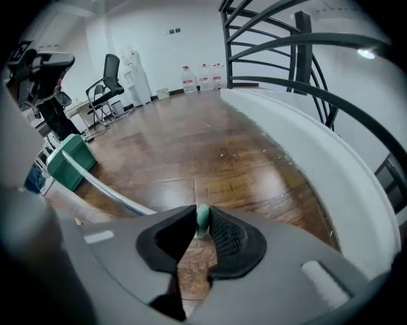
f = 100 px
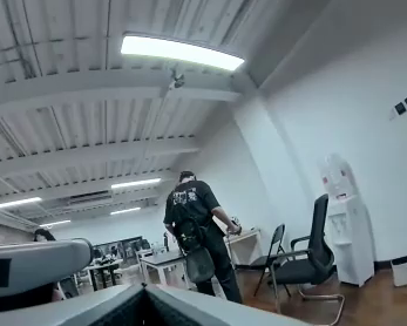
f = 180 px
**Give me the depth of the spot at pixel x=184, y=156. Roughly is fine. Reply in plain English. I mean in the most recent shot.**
It's 165 in away.

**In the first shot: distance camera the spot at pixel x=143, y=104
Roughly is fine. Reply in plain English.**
Depth: 59 in.

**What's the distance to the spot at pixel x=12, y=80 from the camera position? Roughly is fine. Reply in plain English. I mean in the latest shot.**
About 44 in from the camera.

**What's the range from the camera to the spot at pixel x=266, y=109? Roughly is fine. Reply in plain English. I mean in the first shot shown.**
Its depth is about 14 in.

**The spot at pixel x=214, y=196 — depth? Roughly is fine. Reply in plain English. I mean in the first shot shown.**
The camera is 8 in from the spot at pixel x=214, y=196.

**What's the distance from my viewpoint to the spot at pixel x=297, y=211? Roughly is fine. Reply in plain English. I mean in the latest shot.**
The camera is 79 in from the spot at pixel x=297, y=211.

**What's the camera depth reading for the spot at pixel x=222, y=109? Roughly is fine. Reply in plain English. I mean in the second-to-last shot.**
I'd say 24 in.

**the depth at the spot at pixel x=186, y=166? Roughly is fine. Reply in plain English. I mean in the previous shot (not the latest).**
Depth: 11 in.

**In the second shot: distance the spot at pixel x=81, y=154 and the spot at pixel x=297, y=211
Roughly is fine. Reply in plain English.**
They're about 129 in apart.

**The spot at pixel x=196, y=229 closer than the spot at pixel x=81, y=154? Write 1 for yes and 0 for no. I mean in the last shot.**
1

